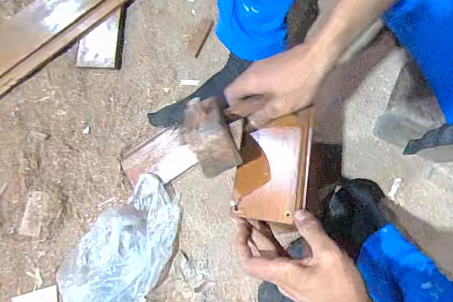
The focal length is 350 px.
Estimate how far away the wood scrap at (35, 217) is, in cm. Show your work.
Endpoints: (42, 190), (27, 237)
Real size: about 8.6 cm
Size in the image = sqrt((42 - 27)^2 + (237 - 190)^2) = 49 px
Depth = focal length * real size / size in the image = 350 * 8.6 / 49 = 61.4 cm
